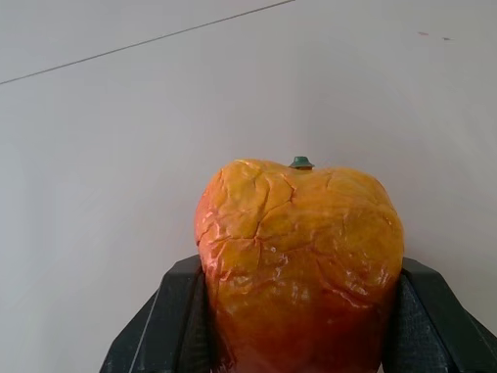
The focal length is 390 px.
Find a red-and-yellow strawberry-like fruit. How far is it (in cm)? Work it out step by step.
Pixel: (300, 245)
Endpoints: (210, 309), (392, 303)
Apparent size = √((392 - 210)² + (309 - 303)²) = 182 px
Physical size ≈ 3.7 cm
Distance = focal length · physical size / apparent size = 390 · 3.7 / 182 = 7.9 cm
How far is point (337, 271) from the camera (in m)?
0.073
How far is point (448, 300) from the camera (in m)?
0.070
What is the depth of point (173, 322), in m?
0.067
